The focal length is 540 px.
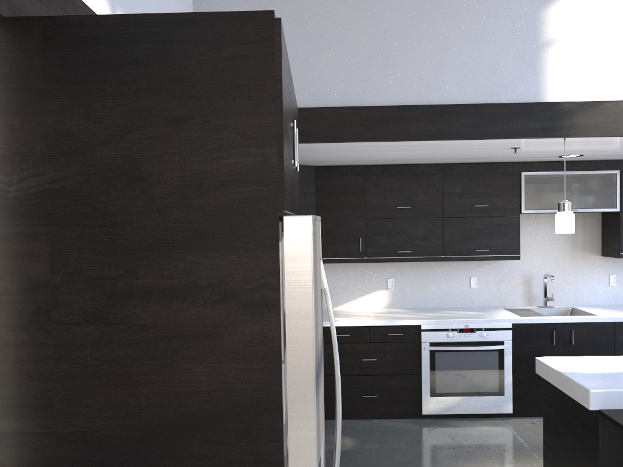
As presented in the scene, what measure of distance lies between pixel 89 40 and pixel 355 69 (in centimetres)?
210

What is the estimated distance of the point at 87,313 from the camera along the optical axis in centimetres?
113

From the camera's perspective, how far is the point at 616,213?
199 inches

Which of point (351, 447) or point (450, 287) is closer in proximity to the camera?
point (351, 447)

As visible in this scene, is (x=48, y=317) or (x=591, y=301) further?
(x=591, y=301)

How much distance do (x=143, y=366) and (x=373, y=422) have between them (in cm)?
390

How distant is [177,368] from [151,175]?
408 millimetres

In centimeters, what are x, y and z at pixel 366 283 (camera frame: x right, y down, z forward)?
(55, 41, 538)

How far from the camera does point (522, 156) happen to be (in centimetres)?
460

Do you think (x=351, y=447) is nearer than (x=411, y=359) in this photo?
Yes

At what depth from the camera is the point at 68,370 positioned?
114 cm

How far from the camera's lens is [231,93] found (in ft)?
3.65

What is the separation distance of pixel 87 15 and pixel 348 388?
4.11 m

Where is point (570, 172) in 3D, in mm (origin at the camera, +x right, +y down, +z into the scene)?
(2389, -641, 4978)

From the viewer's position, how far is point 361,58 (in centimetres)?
301

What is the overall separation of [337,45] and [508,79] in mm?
969

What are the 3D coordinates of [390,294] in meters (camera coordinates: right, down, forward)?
(0.79, 0.53, 5.38)

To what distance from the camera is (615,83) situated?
9.82 ft

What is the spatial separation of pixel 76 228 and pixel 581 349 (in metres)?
4.67

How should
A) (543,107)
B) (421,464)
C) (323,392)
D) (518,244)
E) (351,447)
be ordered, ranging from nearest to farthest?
(323,392) → (543,107) → (421,464) → (351,447) → (518,244)

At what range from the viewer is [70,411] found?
1140mm

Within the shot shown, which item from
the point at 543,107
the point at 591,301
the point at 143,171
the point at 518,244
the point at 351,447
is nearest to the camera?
the point at 143,171

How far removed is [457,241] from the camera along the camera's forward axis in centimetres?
502
